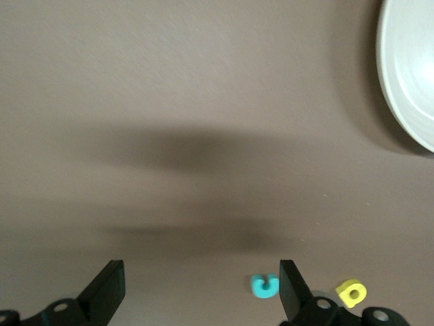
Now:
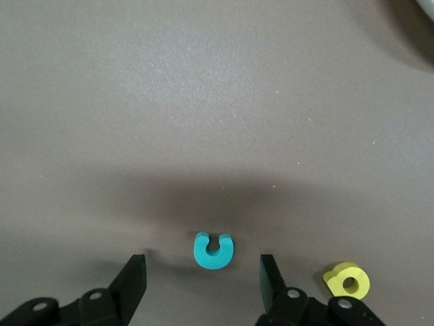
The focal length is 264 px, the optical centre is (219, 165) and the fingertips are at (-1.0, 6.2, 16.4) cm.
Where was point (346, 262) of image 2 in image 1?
[351, 279]
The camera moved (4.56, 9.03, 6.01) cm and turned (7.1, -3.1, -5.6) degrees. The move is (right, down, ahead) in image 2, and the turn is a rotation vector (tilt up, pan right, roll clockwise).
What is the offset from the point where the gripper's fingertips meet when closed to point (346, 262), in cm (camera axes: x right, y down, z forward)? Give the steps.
In image 1: (351, 279)
Lens distortion: small
Corrected for the turn = (351, 279) rotated by (-7.1, 3.1, 5.6) degrees = (365, 339)
Shift in y = 339 - 262 = 77 px
Pixels from centre = 339 - 165 = 174 px
Depth = (focal length * move down - pixels from centre * move ahead) / shift = (264 * 9.03 - 174 * 6.01) / 77 = (2383.92 - 1045.74) / 77 = 1338.18 / 77 = 17.4 cm
Right of the camera ≈ 8.5 cm
Down from the camera ≈ 6.4 cm
Offset = (right, down, depth) - fingertips = (8.5, 6.4, 17.4) - (-1.0, 6.2, 16.4) = (9.5, 0.2, 1.0) cm
Between the fingers? no
